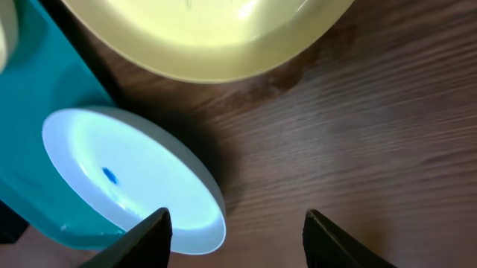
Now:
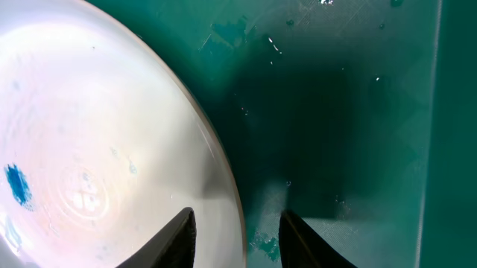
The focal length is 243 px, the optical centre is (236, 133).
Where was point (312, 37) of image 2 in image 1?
[67, 89]
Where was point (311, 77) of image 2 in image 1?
[77, 102]
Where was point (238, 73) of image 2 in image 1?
[56, 106]
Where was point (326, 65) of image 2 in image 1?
[78, 97]
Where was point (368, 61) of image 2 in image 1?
[88, 93]
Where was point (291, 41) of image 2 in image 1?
[63, 91]
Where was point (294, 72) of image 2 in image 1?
[72, 102]
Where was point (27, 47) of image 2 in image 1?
out of view
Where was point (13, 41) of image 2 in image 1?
out of view
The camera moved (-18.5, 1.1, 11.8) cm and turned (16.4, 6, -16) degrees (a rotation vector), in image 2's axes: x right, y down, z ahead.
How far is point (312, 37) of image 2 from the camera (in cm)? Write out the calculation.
Match in image 1: (67, 89)
Lens distortion: small
Without the rotation = (67, 89) rotated by (-16.4, -6, 16) degrees = (44, 107)
Parallax in x = 44 - 312 = -268 px
Pixels from centre = 44 - 236 = -192 px
Depth = (focal length × move right - pixels from centre × move ahead) / parallax = (243 × (-18.5) - (-192) × 11.8) / (-268) = (-4495.5 - (-2265.6)) / (-268) = -2229.9 / (-268) = 8.3 cm
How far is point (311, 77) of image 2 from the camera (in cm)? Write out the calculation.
Match in image 1: (77, 102)
Lens distortion: small
Without the rotation = (77, 102) rotated by (-16.4, -6, 16) degrees = (48, 123)
Parallax in x = 48 - 311 = -263 px
Pixels from centre = 48 - 236 = -188 px
Depth = (focal length × move right - pixels from centre × move ahead) / parallax = (243 × (-18.5) - (-188) × 11.8) / (-263) = (-4495.5 - (-2218.4)) / (-263) = -2277.1 / (-263) = 8.7 cm
